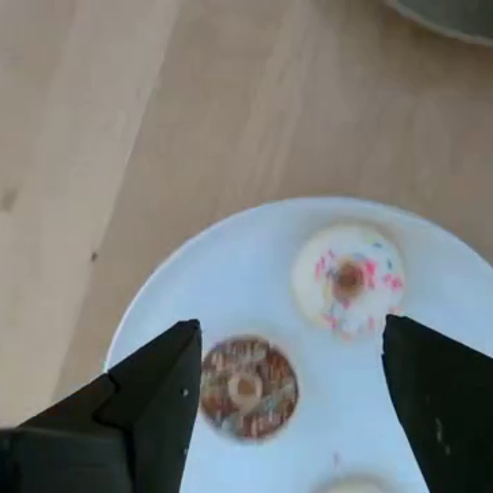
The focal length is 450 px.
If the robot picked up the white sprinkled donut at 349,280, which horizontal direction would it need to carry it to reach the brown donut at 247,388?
left
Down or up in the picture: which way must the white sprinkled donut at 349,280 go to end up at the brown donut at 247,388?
down
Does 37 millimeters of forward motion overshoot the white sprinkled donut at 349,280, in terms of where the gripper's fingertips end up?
no
